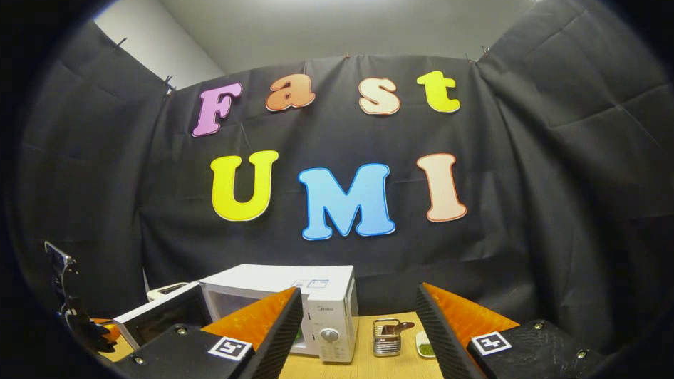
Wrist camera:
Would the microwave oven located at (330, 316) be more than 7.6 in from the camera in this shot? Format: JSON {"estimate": true}
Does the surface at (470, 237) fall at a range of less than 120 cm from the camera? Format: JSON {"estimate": true}
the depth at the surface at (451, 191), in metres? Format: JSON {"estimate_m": 0.802}
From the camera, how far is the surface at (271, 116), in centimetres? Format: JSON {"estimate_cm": 94.6}
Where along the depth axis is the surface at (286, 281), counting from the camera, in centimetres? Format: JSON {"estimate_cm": 54.2}
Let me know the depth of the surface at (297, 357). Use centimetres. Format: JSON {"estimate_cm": 41.9}
